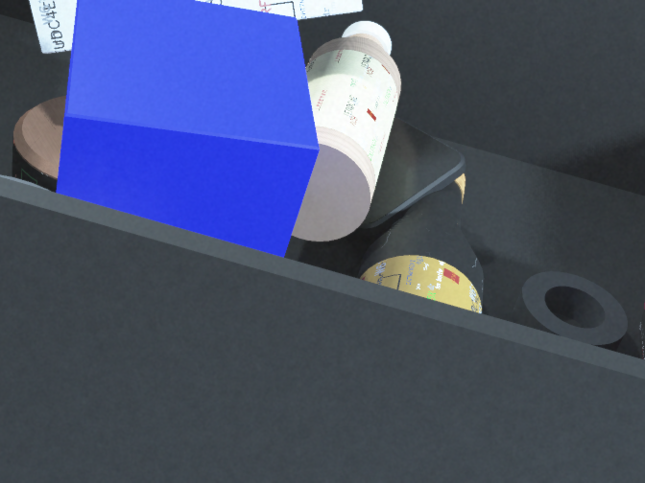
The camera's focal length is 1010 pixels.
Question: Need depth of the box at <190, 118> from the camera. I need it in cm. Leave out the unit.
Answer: 34.4

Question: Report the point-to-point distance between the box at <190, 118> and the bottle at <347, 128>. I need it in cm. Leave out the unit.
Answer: 13.0

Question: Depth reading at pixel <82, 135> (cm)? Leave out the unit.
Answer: 33.6

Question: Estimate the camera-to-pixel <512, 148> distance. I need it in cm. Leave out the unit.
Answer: 65.3

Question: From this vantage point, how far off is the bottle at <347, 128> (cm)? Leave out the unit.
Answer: 46.1

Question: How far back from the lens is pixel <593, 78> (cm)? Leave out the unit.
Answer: 61.6

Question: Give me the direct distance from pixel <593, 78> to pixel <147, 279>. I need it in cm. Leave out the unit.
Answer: 43.3

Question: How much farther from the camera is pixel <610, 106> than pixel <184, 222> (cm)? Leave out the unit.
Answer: 25.5

